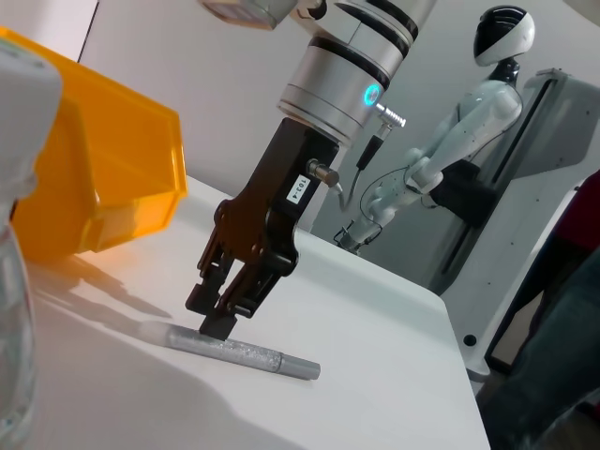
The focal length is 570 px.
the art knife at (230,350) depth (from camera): 38.6 cm.
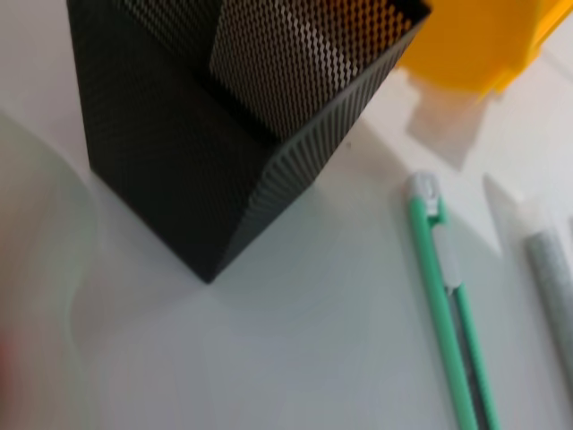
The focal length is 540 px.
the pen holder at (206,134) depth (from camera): 14.1 cm.
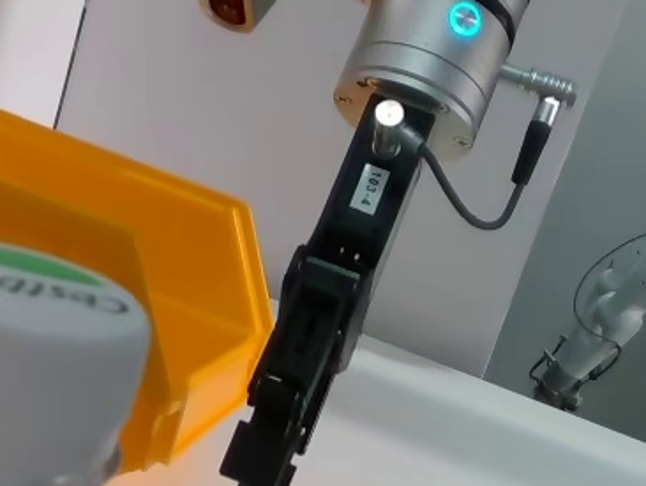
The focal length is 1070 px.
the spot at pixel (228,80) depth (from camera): 87.0 cm.
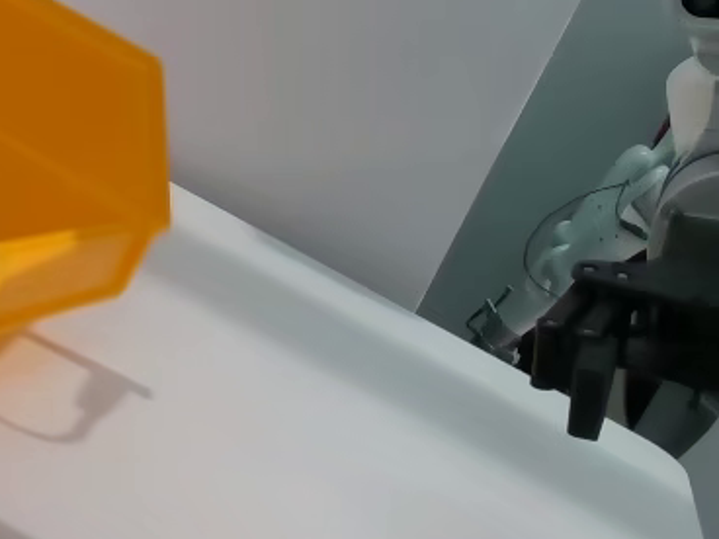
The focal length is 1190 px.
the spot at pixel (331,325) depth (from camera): 69.3 cm.
